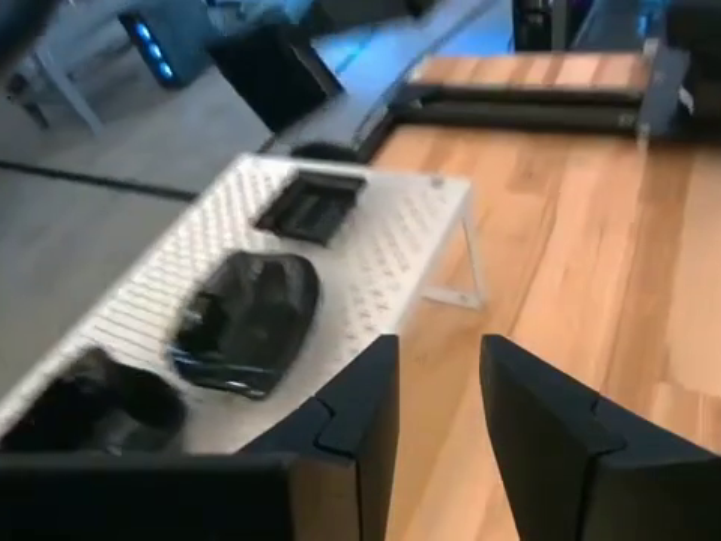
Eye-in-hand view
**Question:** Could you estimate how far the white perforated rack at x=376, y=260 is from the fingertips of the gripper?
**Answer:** Distance is 201mm.

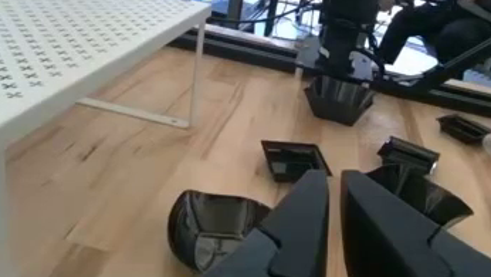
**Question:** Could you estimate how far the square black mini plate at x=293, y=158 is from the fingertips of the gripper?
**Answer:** Distance is 358mm.

